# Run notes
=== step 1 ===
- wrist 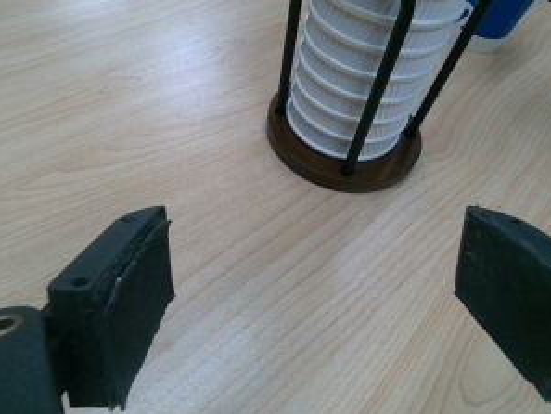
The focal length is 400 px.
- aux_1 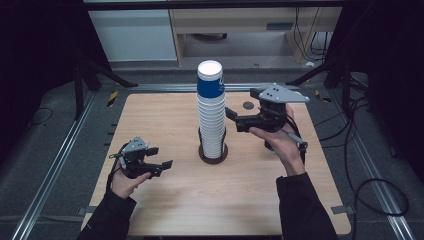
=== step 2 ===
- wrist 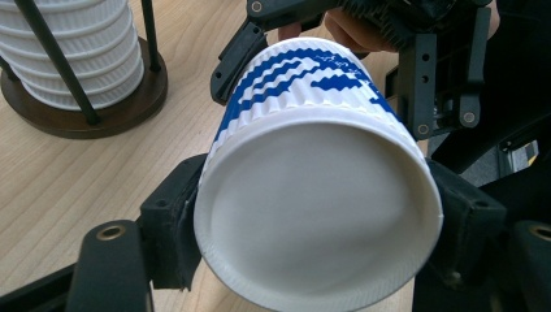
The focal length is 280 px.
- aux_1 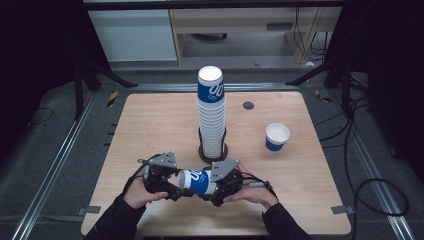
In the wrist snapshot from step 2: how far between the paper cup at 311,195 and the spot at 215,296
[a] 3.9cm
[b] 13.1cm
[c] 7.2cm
[b]
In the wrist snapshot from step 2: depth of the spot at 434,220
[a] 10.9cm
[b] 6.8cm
[b]
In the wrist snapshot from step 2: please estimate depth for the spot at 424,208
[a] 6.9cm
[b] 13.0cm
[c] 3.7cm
[a]
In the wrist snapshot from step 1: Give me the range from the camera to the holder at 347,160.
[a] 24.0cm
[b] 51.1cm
[a]
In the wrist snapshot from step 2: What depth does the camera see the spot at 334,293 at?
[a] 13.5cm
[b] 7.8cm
[b]
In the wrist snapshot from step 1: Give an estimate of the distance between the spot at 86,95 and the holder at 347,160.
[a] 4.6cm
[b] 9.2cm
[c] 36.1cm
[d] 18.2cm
[d]
